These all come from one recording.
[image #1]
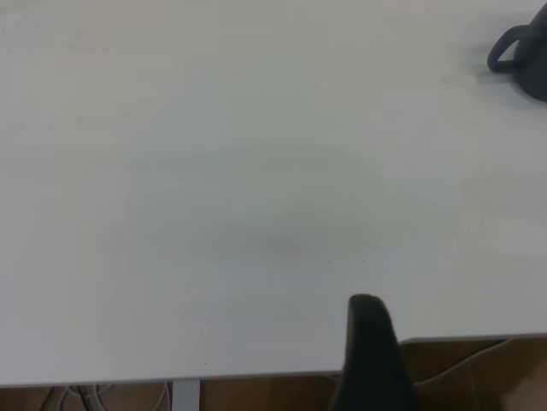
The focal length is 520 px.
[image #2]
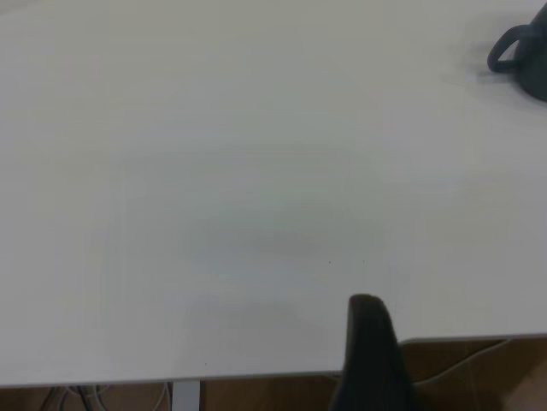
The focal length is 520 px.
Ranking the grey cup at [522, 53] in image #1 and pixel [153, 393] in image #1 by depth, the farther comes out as pixel [153, 393] in image #1.
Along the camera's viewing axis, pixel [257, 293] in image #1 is 47.1 centimeters out.
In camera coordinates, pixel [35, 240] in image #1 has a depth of 49.6 centimeters.
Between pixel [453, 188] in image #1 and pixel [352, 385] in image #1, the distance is 46.0 centimeters.
